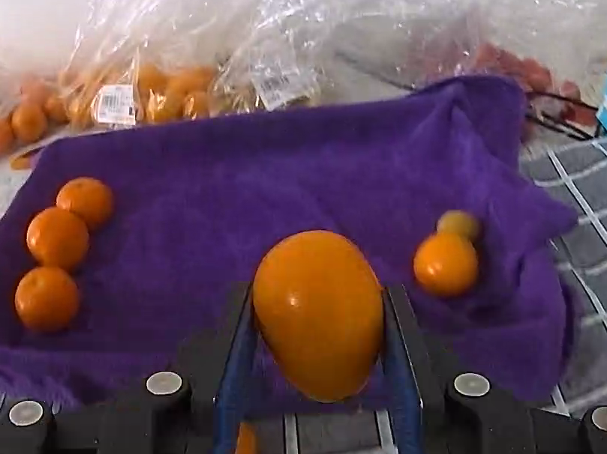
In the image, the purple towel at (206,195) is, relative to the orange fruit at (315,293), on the left.
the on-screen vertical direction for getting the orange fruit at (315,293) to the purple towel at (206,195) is up
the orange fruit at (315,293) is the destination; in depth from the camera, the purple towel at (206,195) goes closer
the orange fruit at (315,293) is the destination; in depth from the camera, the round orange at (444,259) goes closer
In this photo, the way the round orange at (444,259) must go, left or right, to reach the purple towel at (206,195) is left.
